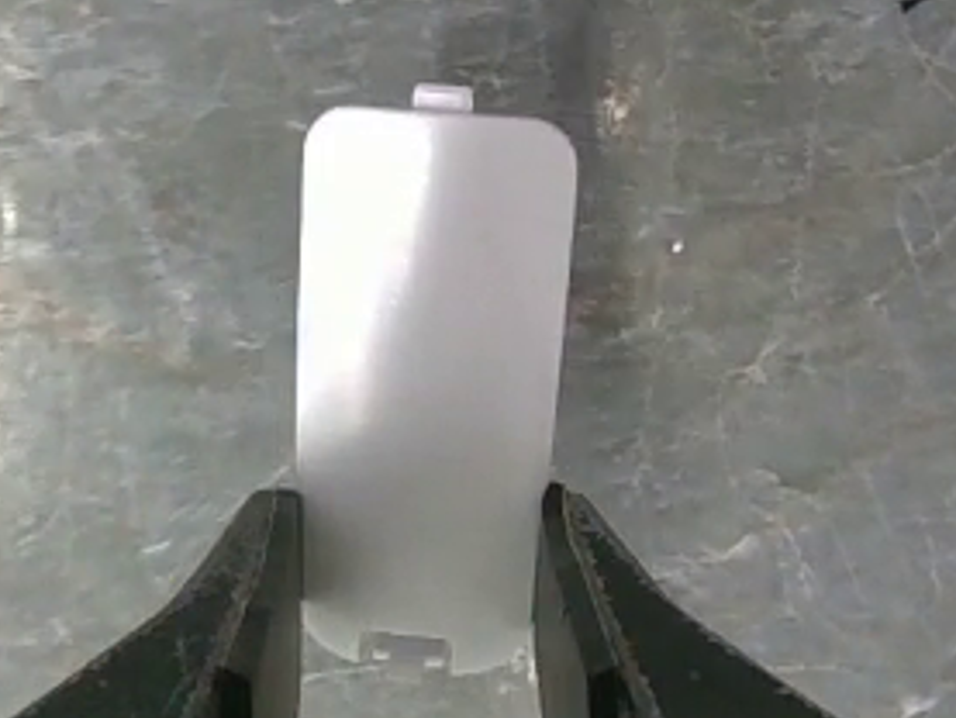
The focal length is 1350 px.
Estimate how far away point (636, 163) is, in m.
0.17
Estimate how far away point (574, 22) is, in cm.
16.5
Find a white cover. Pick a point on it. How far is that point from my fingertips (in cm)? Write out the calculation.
Where the fingertips would meet: pixel (418, 523), depth ~ 14.9 cm
White cover: pixel (436, 357), depth ~ 14.3 cm
Forward = object depth - fingertip depth = 14.3 - 14.9 = -0.6 cm
Right of the fingertips ~ 0.2 cm
Down from the fingertips ~ -1.8 cm
Straight-line distance = sqrt(forward**2 + right**2 + down**2) = sqrt((-0.6)**2 + 0.2**2 + (-1.8)**2) = 1.9 cm
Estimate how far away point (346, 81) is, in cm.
16.7
